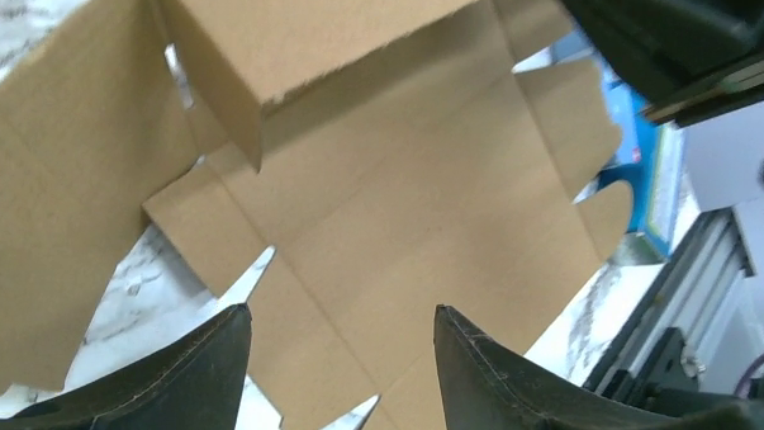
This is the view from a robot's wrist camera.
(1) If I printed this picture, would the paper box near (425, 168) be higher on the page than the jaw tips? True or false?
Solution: True.
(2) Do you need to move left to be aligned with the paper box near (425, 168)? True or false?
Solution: False
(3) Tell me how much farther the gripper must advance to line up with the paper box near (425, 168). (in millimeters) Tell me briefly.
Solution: 124 mm or so.
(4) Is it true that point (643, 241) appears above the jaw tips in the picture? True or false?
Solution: True.
